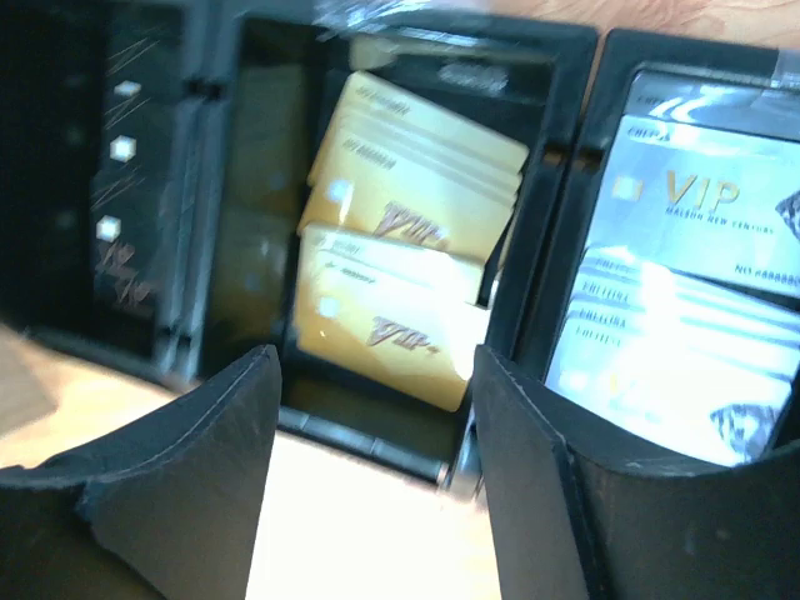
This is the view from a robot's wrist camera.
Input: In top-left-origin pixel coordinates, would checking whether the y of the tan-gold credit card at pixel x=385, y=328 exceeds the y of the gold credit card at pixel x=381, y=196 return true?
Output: Yes.
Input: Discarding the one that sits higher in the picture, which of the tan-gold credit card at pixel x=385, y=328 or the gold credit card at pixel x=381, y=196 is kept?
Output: The tan-gold credit card.
